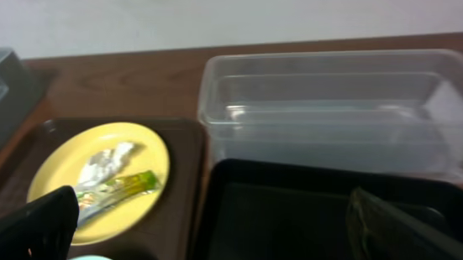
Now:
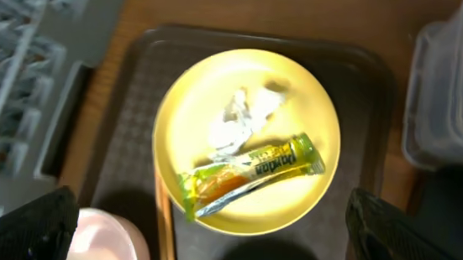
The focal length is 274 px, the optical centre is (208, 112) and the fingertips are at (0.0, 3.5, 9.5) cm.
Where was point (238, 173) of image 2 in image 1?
[95, 198]
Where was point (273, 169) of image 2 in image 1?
[122, 191]
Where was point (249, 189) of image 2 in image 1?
[103, 207]
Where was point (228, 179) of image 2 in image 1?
[88, 203]
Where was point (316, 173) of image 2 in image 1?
[153, 189]
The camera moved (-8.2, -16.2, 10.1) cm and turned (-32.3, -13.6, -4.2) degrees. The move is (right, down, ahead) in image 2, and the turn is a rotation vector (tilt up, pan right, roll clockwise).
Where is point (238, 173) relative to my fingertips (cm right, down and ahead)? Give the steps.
Same point in image 1: (95, 198)
Lens distortion: small
Without the rotation = (95, 198) rotated by (32.3, 13.6, 4.2) degrees = (167, 33)
Parallax in y = 33 - 173 = -140 px
Pixels from centre = 33 - 112 = -79 px
Depth = (focal length · move down - pixels from centre · move ahead) / parallax = (274 · (-16.2) - (-79) · 10.1) / (-140) = (-4438.8 - (-797.9)) / (-140) = -3640.9 / (-140) = 26.0 cm
Right of the camera = (x - centre x) · depth / focal length = (238 - 208) · 26.0 / 274 = 2.8 cm
Down from the camera = (y - centre y) · depth / focal length = (173 - 112) · 26.0 / 274 = 5.8 cm
From the fingertips = (right, down, depth) - fingertips = (2.8, 5.8, 26.0) - (0.0, 3.5, 9.5) = (2.8, 2.3, 16.5) cm
Between the fingers? no
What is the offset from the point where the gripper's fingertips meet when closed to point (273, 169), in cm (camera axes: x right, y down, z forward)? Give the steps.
Same point in image 1: (122, 191)
Lens distortion: small
Without the rotation = (122, 191) rotated by (32.3, 13.6, 4.2) degrees = (191, 28)
Parallax in y = 28 - 169 = -141 px
Pixels from centre = 28 - 112 = -84 px
Depth = (focal length · move down - pixels from centre · move ahead) / parallax = (274 · (-16.2) - (-84) · 10.1) / (-141) = (-4438.8 - (-848.4)) / (-141) = -3590.4 / (-141) = 25.5 cm
Right of the camera = (x - centre x) · depth / focal length = (273 - 208) · 25.5 / 274 = 6.0 cm
Down from the camera = (y - centre y) · depth / focal length = (169 - 112) · 25.5 / 274 = 5.3 cm
From the fingertips = (right, down, depth) - fingertips = (6.0, 5.3, 25.5) - (0.0, 3.5, 9.5) = (6.0, 1.8, 16.0) cm
Between the fingers? no
